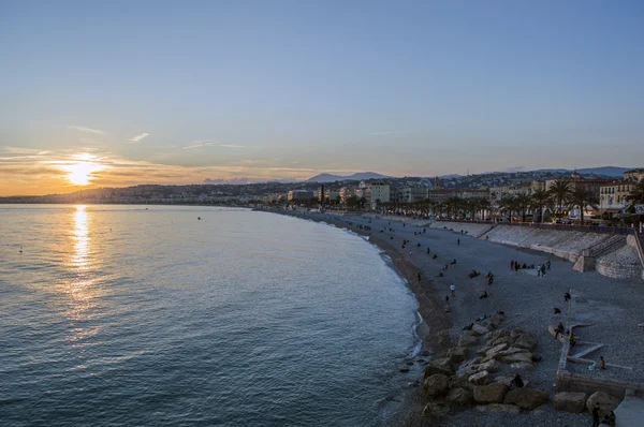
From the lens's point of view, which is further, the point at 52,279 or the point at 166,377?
the point at 52,279

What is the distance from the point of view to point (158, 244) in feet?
232

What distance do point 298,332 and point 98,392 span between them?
9.25m

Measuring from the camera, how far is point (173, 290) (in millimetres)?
33469

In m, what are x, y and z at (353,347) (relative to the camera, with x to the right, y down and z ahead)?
(1.34, 5.65, 21.08)

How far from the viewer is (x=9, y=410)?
49.6 feet

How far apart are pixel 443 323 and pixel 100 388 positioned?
15204 millimetres

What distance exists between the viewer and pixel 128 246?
216ft

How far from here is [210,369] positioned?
18406 mm

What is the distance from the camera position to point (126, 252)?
189 ft

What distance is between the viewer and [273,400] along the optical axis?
627 inches

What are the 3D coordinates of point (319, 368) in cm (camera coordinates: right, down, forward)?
(-10, 578, 1858)

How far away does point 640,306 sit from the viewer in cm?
2122

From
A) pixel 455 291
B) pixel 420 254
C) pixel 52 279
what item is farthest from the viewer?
pixel 420 254

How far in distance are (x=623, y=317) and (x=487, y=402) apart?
30.3ft

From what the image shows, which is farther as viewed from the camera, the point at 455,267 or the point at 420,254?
the point at 420,254

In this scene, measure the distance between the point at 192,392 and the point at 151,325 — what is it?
8.84m

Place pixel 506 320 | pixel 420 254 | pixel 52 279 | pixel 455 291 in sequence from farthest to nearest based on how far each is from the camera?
pixel 420 254 → pixel 52 279 → pixel 455 291 → pixel 506 320

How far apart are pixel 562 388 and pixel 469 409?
8.33ft

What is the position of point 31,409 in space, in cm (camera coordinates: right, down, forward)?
(-886, 598, 1520)

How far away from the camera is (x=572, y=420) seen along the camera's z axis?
12.1 meters

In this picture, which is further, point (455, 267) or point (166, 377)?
point (455, 267)

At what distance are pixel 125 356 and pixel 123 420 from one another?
5628 mm
